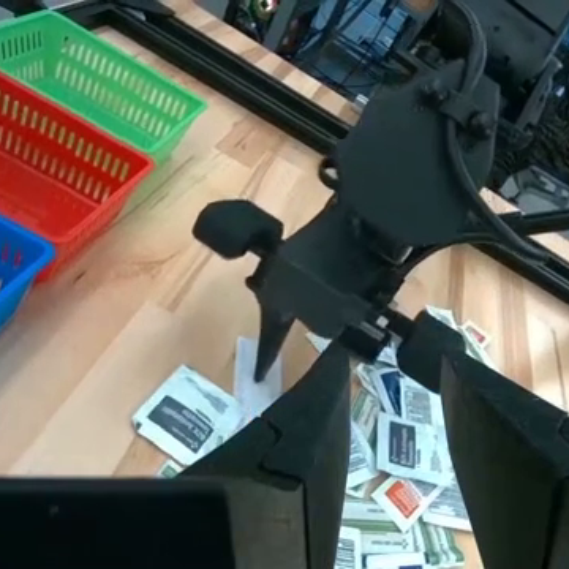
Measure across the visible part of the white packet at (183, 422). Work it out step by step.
True size ≈ 5.3 cm
Endpoints: (164, 451), (212, 383)
Apparent size = √((212 - 164)² + (451 - 383)²) = 83 px
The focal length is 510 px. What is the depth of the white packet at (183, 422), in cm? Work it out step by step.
Distance from the camera = focal length · true size / apparent size = 510 · 5.3 / 83 = 32.6 cm
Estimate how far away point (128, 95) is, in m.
0.457
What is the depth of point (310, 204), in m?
0.534
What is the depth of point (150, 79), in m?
0.449
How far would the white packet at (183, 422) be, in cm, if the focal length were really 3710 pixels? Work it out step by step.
Distance from the camera = focal length · true size / apparent size = 3710 · 5.3 / 83 = 236.9 cm
